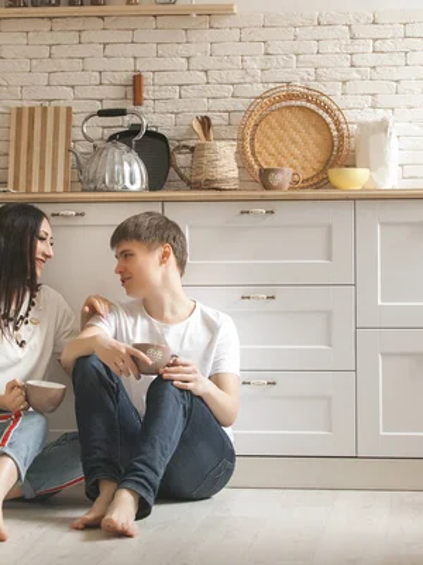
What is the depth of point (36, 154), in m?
4.590
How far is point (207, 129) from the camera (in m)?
4.520
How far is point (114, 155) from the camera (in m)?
4.156
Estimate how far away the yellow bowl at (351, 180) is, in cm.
423.0
